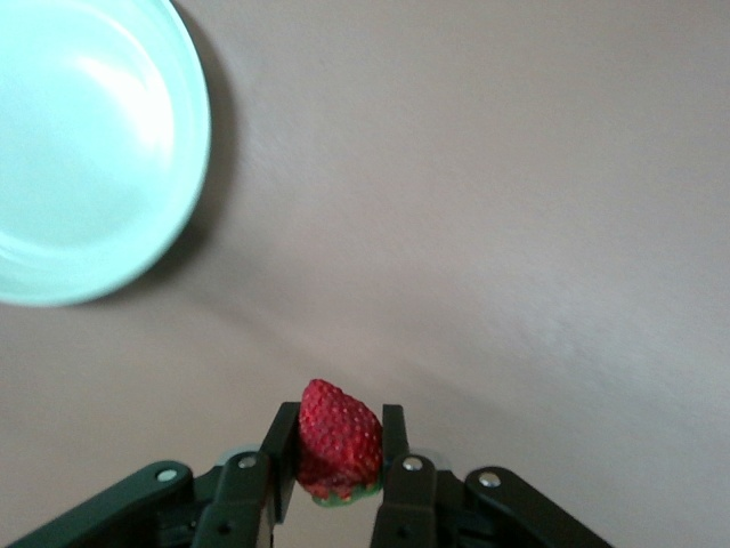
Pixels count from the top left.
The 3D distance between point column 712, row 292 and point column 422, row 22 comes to 232 mm.
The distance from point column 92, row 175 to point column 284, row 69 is 127 mm.
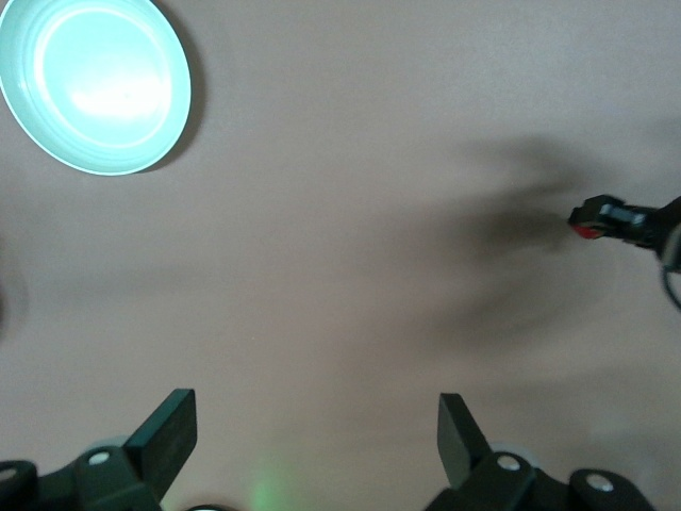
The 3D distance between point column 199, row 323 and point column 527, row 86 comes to 499 mm.
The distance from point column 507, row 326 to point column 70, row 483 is 550 mm.
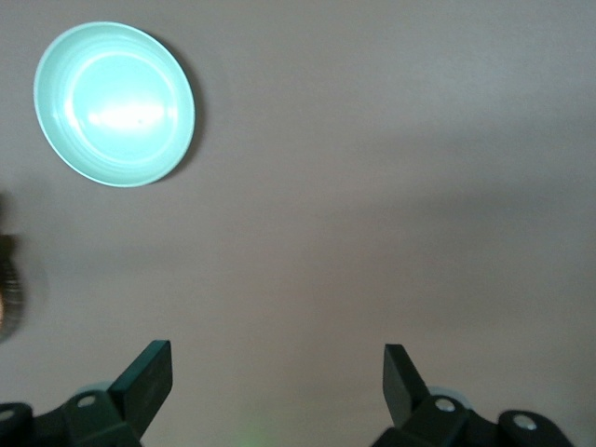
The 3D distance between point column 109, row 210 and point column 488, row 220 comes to 554 mm.
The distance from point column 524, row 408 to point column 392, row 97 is 579 mm.
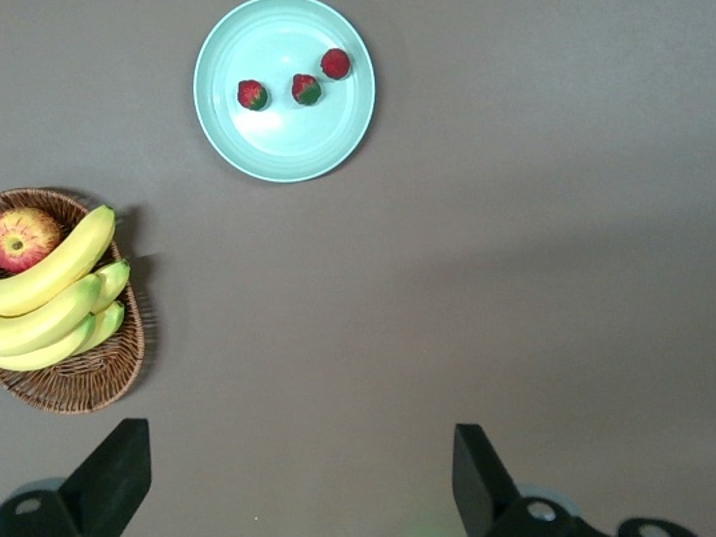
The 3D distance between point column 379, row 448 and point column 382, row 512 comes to 96 mm.
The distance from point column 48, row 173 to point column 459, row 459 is 619 mm.
